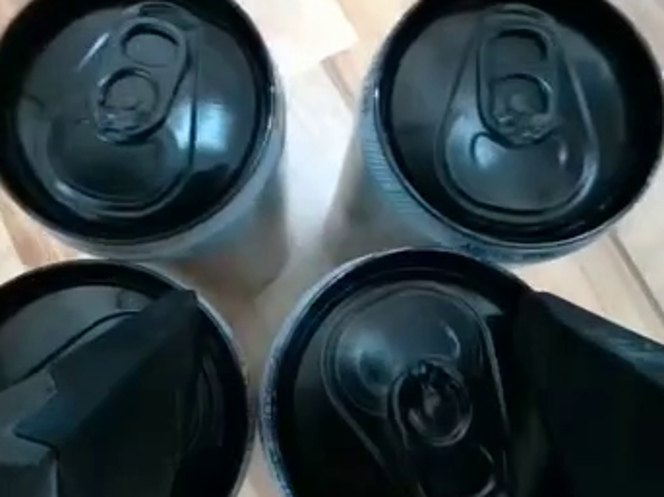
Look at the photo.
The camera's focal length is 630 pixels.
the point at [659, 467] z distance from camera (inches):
2.9
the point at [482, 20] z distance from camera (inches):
4.3
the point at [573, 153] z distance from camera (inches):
4.2
